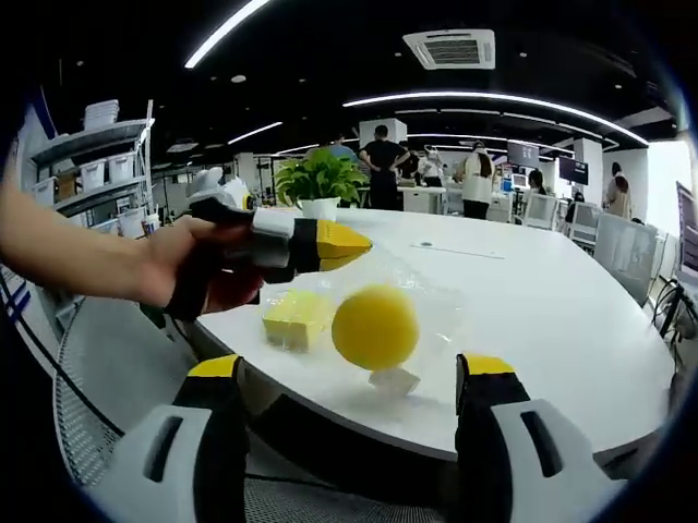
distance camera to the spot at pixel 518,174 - 246.5 centimetres
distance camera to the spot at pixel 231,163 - 462.3 centimetres
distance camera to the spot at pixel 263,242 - 16.6 centimetres
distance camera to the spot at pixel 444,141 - 506.4 centimetres
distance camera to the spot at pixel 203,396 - 6.3 centimetres
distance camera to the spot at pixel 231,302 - 18.5 centimetres
